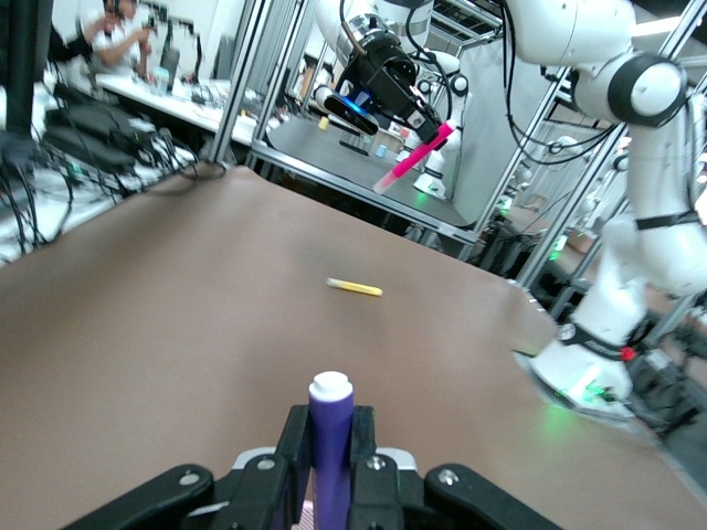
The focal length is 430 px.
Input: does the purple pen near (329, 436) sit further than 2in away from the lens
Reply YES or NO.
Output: YES.
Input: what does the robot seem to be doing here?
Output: picking up or placing markers
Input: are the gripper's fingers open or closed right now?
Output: they're mostly closed, pinched around an object.
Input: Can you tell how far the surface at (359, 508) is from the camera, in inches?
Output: 3.6in.
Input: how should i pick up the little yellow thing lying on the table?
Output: grip it gently across its middle, since it's thin and could roll.
